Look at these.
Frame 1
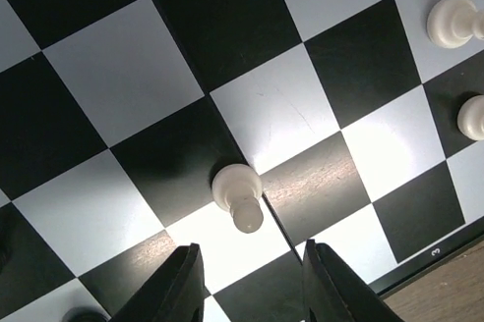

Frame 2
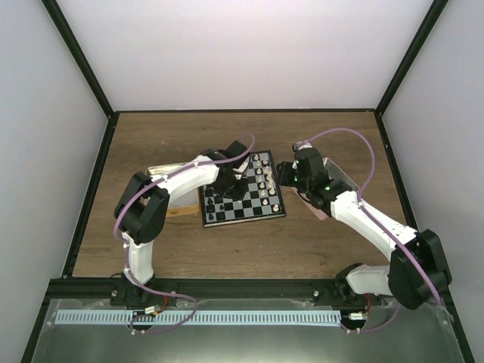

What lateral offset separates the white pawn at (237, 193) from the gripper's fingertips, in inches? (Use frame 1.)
left 0.2
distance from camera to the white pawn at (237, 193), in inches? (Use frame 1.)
4.5
